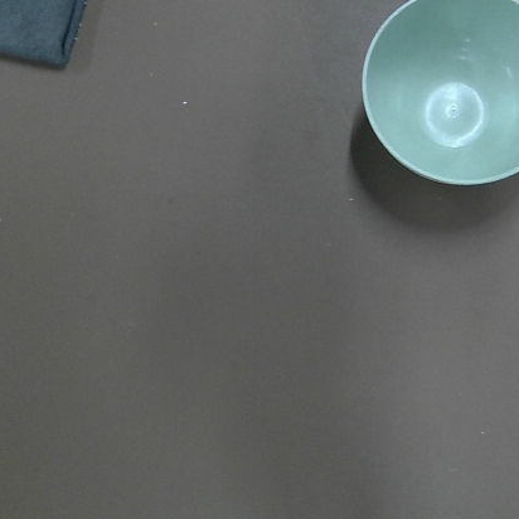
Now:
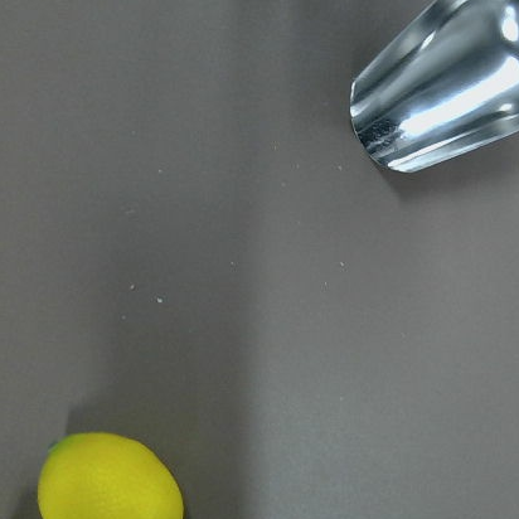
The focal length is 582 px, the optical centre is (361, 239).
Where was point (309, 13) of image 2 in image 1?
out of view
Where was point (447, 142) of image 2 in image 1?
out of view
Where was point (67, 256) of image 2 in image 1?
[392, 506]
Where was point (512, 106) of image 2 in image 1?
out of view
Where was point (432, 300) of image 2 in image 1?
out of view
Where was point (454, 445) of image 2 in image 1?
out of view
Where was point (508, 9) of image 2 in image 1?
out of view
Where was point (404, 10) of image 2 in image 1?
out of view
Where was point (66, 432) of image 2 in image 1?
out of view
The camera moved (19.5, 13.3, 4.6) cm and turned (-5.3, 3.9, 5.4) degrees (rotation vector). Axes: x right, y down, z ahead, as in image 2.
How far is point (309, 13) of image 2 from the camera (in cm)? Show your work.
In image 1: out of view, so can't triangulate
Depth by eye: about 38.1 cm
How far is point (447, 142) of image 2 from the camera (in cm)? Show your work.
In image 1: out of view, so can't triangulate
Depth by eye: about 36.2 cm
